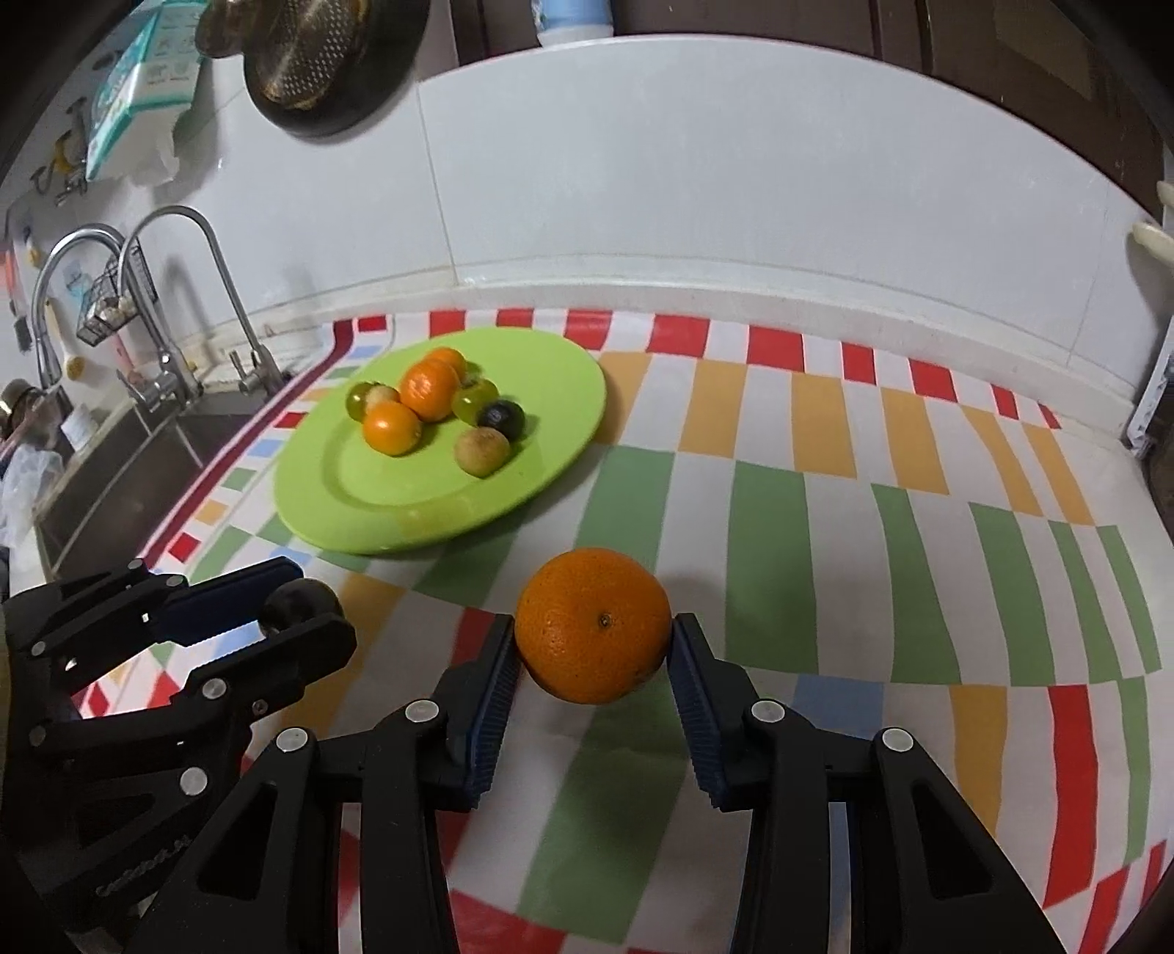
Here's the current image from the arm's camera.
1. To crop away whatever lies beyond the dark fruit near (503, 415), on the side opposite the faucet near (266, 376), which edge of the image would you trim, left or right?
right
2. If you stood beside the camera facing the same way as the lens, which side is the faucet on, right or left?
left
3. If the green plate near (348, 498) were pushed directly toward the centre of the photo, which way would it move in the image, left or right?
right
4. If this were one lens of a stereo pair, which would show the smaller disparity between left and right images: the large orange near (593, 621) or the dark fruit near (503, 415)?
the dark fruit
5. If your eyes travel down the frame, which of the large orange near (593, 621) or the dark fruit near (503, 415) is the final one they meet?
the large orange
